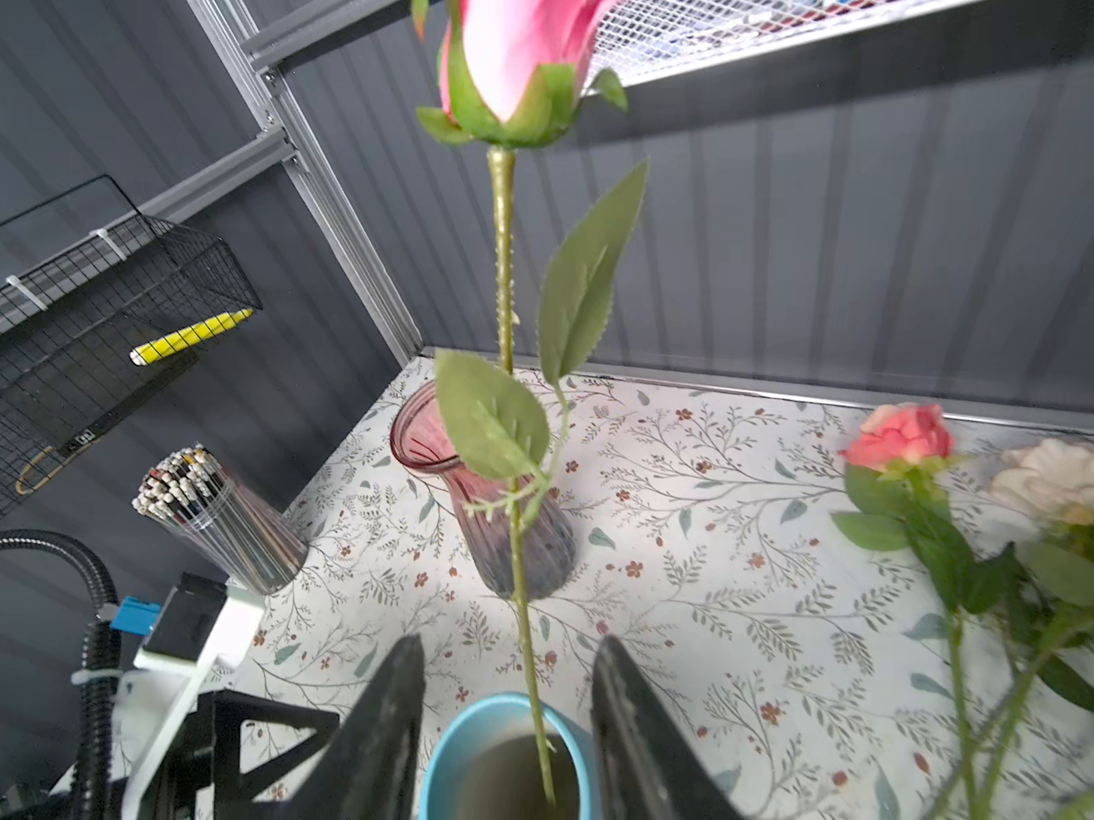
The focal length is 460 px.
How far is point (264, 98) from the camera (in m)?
0.636
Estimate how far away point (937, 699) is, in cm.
31.7
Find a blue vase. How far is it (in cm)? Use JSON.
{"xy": [493, 721], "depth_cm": 21.3}
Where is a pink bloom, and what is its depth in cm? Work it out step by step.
Position in the image: (903, 431)
Edge pixels: (891, 405), (901, 460)
Size in the image = √((901 - 891)² + (460 - 405)²) = 56 px
Real size ≈ 4.7 cm
Distance = focal length × real size / size in the image = 460 × 4.7 / 56 = 38.6 cm
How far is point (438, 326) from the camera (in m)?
0.840
